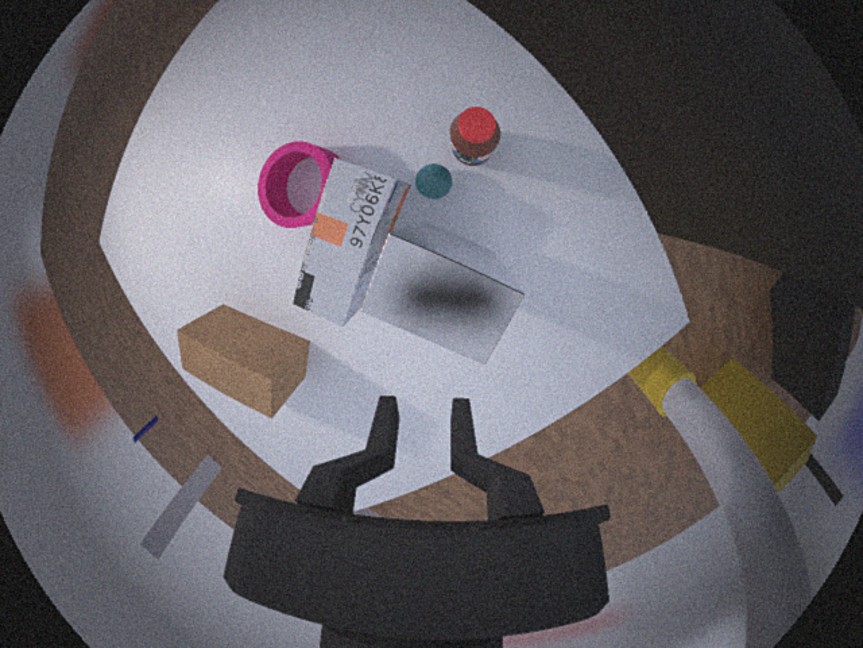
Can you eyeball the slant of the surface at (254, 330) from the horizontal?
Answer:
90°
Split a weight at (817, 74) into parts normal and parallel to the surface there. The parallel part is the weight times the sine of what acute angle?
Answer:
90°
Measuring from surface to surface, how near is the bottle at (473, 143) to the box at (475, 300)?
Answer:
7.9 cm
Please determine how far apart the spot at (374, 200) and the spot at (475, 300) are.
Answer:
14.1 cm
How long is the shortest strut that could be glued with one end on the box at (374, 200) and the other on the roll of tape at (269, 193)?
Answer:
0.6 cm
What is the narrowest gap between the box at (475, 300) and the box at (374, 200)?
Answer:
3.0 cm
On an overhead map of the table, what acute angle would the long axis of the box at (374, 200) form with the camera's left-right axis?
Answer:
67°
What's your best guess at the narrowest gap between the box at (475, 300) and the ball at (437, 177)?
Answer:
2.6 cm
